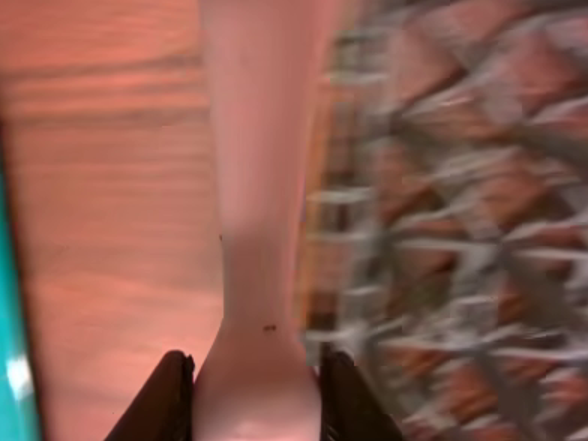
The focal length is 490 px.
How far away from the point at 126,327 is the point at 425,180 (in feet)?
0.57

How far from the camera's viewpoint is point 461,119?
0.736 ft

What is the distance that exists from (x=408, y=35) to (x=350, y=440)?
0.19 m

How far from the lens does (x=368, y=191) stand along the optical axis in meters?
0.23

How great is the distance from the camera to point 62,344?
0.879ft

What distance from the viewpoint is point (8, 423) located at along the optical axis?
28.1cm

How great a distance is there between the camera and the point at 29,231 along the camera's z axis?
247 millimetres

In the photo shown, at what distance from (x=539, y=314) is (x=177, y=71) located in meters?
0.21

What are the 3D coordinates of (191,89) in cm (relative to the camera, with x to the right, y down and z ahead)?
(-4.9, -6.2, 22.4)

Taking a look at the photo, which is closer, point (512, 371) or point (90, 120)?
point (90, 120)

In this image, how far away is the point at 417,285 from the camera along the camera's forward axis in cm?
24.2

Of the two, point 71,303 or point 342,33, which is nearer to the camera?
point 342,33

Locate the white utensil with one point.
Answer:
[266,159]

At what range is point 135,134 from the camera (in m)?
0.23

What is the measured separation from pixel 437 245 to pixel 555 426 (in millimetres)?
119

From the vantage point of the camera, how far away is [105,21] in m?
0.21

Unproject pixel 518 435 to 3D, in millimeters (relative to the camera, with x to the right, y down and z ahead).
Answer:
(116, 112, 266)
